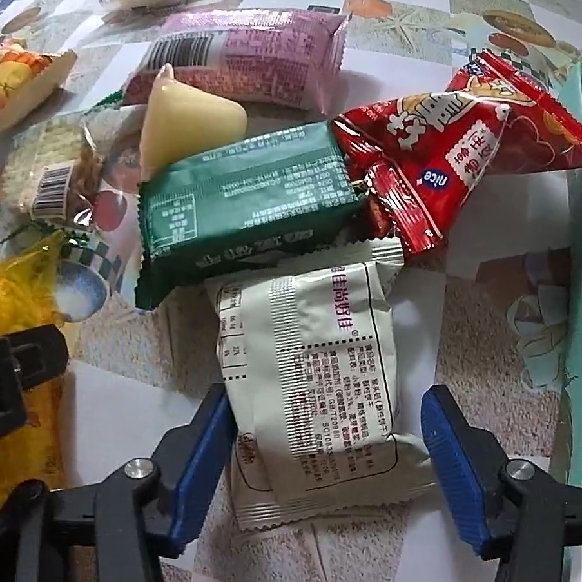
Estimate the camera's range to the green packet at 258,201.
A) 121 mm
B) 75 mm
A)
What's the spatial distance between the red packet at 541,136 and the green packet at 258,201?
A) 63 mm
B) 146 mm
C) 41 mm
D) 96 mm
D)
How long is the green packet at 258,201 please?
A) 141 mm
B) 69 mm
B)
Camera-wise, the pink pack at 265,55 or the red packet at 541,136, which is closer?
A) the pink pack
B) the red packet
B)
